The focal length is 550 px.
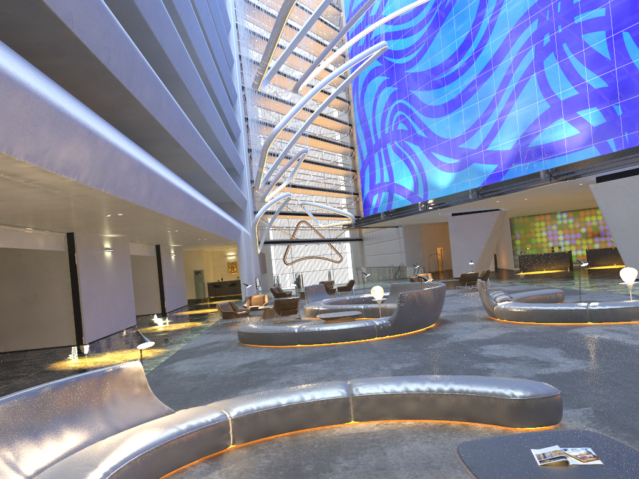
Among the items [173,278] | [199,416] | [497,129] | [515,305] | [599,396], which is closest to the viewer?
[199,416]

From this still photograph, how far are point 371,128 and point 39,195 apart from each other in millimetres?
33263

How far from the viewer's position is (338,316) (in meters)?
14.3

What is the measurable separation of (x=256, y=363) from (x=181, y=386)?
5.99ft

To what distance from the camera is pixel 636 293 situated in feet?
55.2

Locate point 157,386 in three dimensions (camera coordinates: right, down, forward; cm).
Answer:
(-273, 216, 934)

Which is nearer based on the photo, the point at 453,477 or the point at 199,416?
the point at 453,477

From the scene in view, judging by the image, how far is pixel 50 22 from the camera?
33.6 feet

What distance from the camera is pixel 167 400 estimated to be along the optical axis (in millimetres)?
8204

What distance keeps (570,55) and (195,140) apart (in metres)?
15.7

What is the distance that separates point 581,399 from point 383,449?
8.55ft

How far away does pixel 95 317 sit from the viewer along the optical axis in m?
17.8

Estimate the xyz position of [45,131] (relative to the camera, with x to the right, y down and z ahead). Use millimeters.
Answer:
(-3574, -1649, 7206)

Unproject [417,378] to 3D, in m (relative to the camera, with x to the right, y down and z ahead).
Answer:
(1.11, 1.36, 6.25)

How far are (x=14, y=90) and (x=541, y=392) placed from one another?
21.4 feet

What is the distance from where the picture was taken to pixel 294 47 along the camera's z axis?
70.0ft

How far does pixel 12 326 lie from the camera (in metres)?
16.7

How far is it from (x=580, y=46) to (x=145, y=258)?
71.2 feet

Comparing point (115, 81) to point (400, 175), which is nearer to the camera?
point (115, 81)

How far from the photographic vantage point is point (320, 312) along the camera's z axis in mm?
17511

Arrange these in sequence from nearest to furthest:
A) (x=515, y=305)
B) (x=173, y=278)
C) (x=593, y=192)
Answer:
(x=515, y=305)
(x=593, y=192)
(x=173, y=278)

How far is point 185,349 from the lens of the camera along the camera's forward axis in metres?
13.6

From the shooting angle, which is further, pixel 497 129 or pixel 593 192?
pixel 497 129
